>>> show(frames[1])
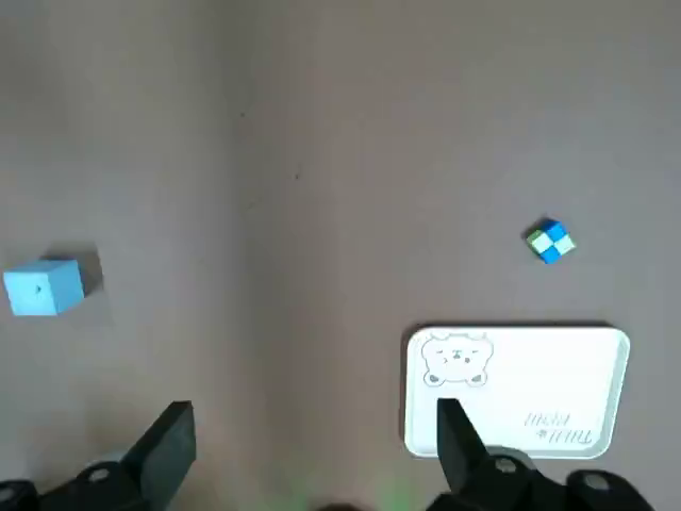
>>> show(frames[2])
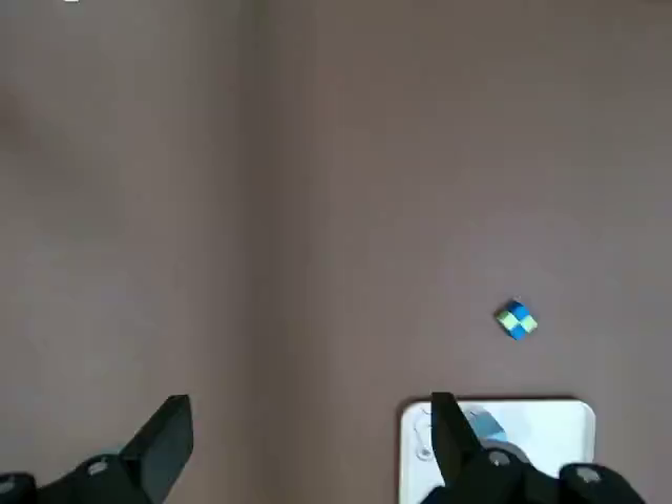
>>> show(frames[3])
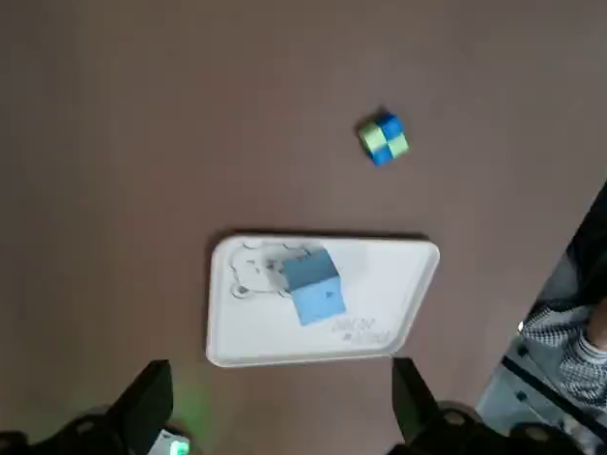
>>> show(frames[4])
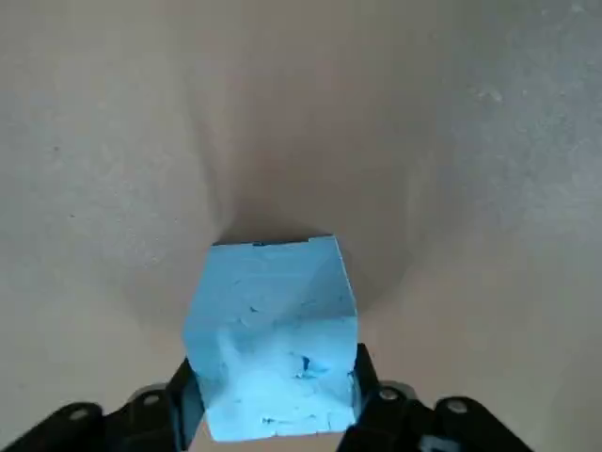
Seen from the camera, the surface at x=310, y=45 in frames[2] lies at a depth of 578mm.
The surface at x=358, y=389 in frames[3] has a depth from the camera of 641mm.
